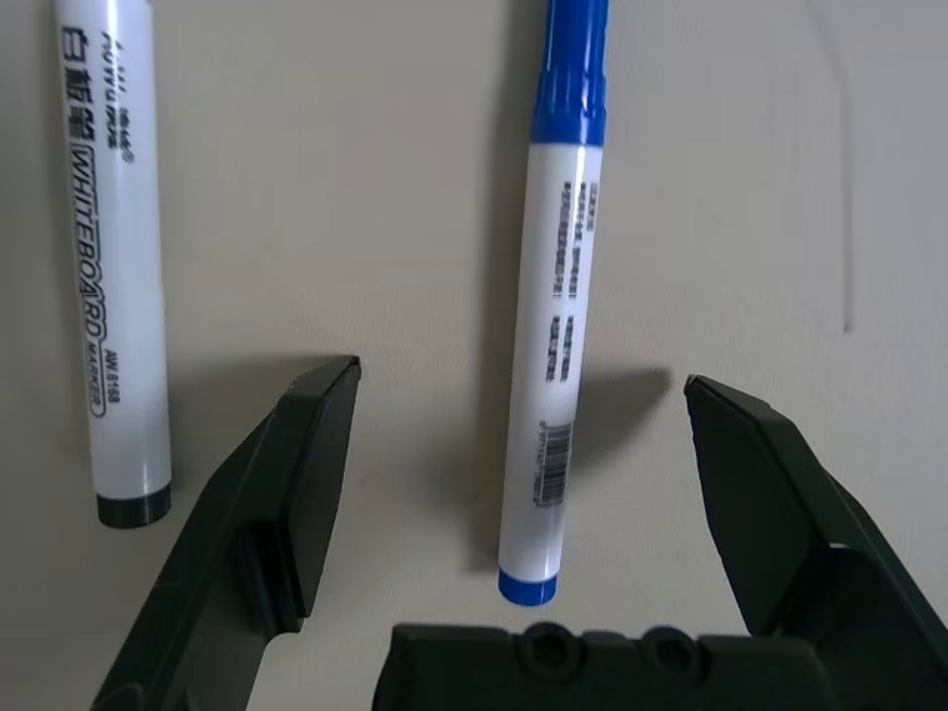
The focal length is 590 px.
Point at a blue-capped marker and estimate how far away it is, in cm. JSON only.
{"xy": [560, 211], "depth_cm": 11.7}
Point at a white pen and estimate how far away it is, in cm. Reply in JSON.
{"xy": [107, 55], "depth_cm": 10.7}
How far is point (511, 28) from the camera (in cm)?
11.6
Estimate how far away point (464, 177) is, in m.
0.124
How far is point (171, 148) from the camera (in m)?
0.121
